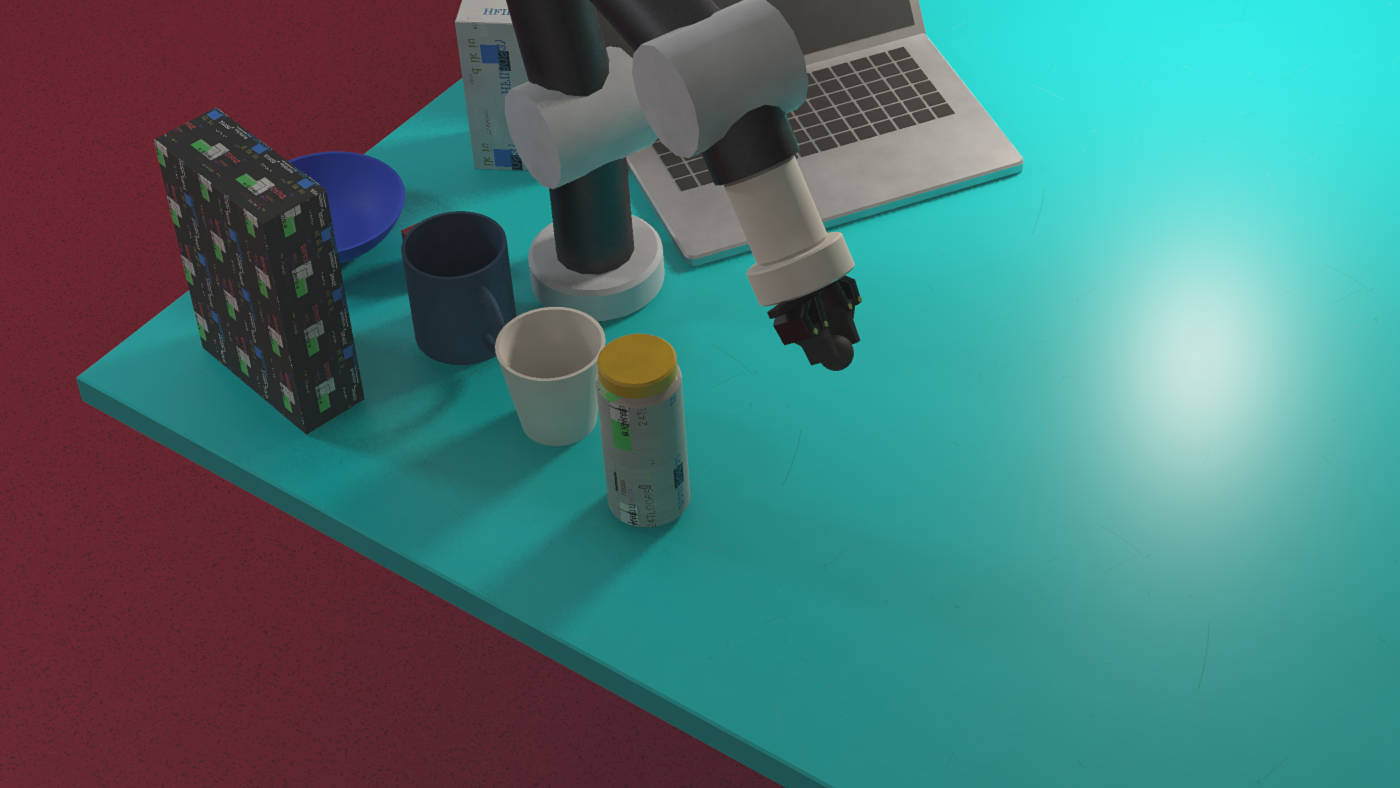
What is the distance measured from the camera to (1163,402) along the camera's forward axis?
217.9 centimetres

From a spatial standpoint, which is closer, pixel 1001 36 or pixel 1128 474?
pixel 1128 474

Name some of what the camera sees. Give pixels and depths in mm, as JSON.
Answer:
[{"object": "box", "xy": [261, 268], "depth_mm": 2096}, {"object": "mug", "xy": [458, 286], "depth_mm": 2195}]

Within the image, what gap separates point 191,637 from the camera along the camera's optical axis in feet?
9.381

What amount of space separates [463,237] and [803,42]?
0.424 m

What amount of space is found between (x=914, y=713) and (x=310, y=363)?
22.27 inches

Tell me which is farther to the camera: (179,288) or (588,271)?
(179,288)

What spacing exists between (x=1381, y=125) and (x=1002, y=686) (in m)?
0.746

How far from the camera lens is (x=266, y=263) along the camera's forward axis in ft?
6.835

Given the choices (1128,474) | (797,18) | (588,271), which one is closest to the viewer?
(1128,474)

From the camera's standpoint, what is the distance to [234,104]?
3538 millimetres

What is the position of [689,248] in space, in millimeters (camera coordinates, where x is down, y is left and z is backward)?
(-124, 9, -2329)

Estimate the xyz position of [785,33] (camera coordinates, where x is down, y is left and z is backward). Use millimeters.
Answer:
(-254, -60, -1925)

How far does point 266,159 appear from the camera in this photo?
210.8cm

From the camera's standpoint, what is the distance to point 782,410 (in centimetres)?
219.4

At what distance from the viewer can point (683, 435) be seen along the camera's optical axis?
6.770 ft

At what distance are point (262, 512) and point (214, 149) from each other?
0.932 m

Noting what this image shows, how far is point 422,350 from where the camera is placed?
7.435 ft
